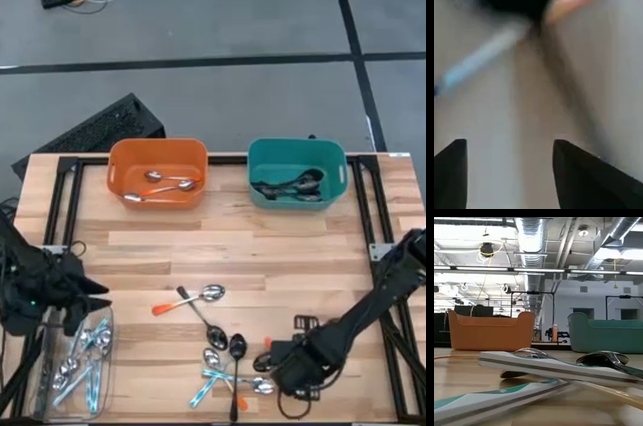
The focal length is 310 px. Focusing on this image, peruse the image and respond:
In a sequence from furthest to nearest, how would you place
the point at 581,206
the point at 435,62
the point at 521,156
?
1. the point at 521,156
2. the point at 435,62
3. the point at 581,206

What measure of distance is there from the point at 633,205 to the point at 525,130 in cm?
7.7

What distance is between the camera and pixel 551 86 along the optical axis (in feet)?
0.438

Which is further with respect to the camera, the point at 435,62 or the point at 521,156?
the point at 521,156

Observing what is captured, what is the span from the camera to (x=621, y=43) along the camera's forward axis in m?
0.131

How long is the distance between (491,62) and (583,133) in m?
0.052

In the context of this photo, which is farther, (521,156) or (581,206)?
(521,156)

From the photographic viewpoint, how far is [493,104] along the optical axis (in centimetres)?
13.2

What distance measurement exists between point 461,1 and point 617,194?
3.44 inches

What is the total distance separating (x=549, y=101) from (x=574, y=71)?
1.6 cm

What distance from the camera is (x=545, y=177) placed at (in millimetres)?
149

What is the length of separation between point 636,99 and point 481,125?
2.66 inches

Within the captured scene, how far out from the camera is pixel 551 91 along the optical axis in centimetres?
13.4

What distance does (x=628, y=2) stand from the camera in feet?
0.413

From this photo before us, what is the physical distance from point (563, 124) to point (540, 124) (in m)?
0.010

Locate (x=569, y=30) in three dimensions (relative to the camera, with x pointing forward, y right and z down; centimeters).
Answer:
(12.7, 1.1, -2.9)

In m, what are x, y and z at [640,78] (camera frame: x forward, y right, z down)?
(0.138, 0.041, -0.011)

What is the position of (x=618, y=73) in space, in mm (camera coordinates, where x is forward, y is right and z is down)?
(136, 32, -13)

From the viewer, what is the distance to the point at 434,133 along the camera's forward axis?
133 millimetres

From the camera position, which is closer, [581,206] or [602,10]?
[581,206]

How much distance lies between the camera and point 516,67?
0.128m

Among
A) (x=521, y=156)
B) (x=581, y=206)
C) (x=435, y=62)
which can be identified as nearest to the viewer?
(x=581, y=206)

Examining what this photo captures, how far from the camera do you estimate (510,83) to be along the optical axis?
130 mm
